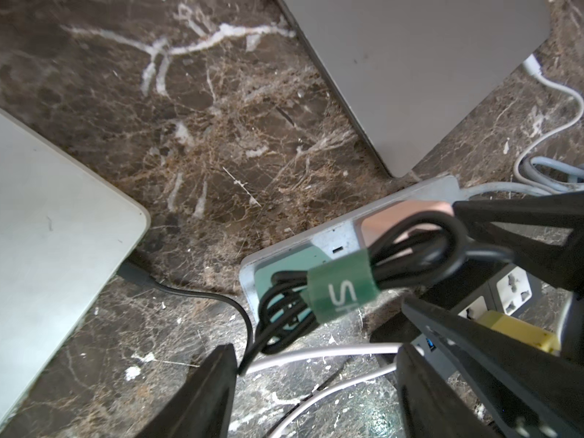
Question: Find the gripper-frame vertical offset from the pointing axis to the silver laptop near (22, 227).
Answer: Go 27 mm up.

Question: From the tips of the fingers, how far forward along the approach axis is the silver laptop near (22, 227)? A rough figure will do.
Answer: Approximately 50 mm.

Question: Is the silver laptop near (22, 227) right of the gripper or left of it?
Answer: Left for the silver laptop near (22, 227).

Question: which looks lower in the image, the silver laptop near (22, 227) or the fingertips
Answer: The fingertips are lower in the image.

